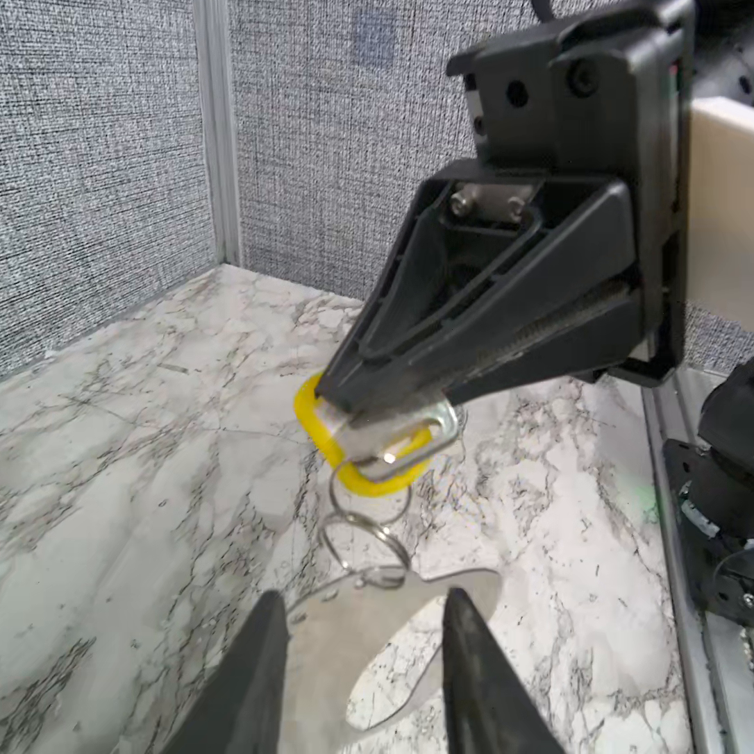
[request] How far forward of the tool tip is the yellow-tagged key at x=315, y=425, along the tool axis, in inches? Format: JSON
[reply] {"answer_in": 1.4}
